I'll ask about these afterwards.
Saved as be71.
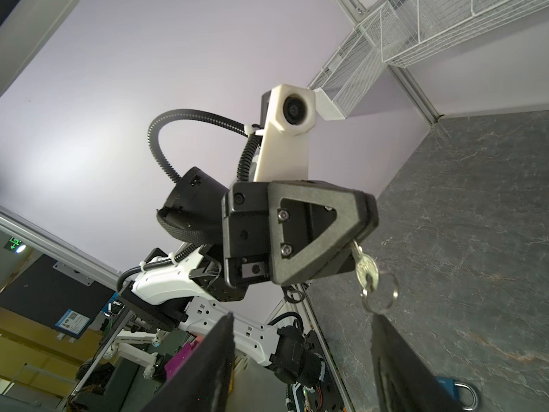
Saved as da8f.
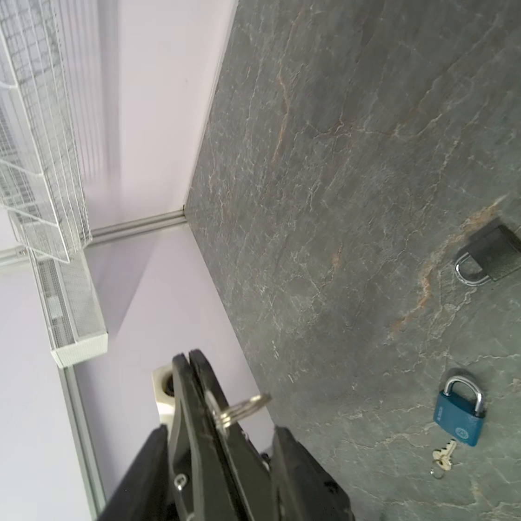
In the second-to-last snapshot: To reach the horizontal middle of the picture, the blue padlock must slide left.
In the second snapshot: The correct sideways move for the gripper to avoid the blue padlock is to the left.
